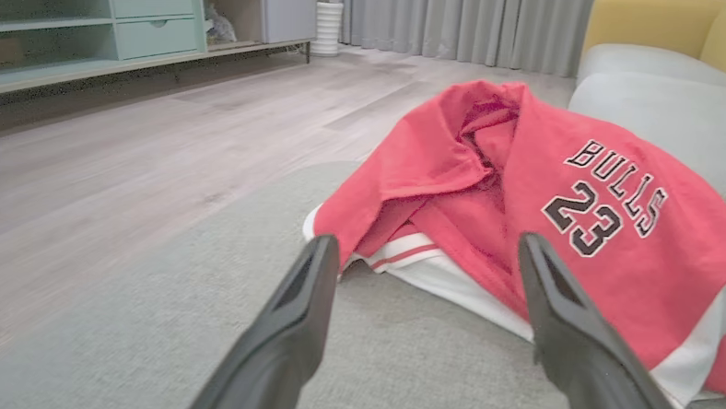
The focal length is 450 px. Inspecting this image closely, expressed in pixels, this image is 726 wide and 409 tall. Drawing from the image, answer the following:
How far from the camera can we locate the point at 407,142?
0.949 feet

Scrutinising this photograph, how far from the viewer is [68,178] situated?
1329 mm

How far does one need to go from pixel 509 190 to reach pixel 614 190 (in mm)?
58

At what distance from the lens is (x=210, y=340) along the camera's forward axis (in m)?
0.255

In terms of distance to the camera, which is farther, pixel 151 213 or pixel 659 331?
pixel 151 213

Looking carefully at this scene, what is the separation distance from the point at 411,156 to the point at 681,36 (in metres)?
2.753

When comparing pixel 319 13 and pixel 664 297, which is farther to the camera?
pixel 319 13

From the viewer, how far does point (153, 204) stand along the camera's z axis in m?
1.210

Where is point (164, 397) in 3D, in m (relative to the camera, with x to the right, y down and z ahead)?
(-0.093, 0.091, 0.223)

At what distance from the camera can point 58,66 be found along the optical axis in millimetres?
1726

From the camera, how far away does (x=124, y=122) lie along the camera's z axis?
5.761 feet

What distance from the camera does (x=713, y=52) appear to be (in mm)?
2015

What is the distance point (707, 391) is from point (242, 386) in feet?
0.781

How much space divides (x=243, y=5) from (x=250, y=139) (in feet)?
4.078

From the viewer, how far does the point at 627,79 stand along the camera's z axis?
1.210 m

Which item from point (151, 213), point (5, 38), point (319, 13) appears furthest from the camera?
point (319, 13)

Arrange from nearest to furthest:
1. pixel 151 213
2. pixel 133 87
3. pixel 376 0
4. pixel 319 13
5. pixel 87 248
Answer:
pixel 87 248 → pixel 151 213 → pixel 133 87 → pixel 319 13 → pixel 376 0

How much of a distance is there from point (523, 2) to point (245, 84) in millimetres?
2202

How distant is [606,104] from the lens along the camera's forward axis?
40.72 inches

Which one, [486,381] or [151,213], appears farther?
[151,213]

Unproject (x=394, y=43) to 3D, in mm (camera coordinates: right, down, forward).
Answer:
(272, -1348, 3791)

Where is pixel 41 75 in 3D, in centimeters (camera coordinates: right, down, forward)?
(-104.7, -42.5, 160.2)

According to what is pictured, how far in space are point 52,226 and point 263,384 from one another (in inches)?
48.82
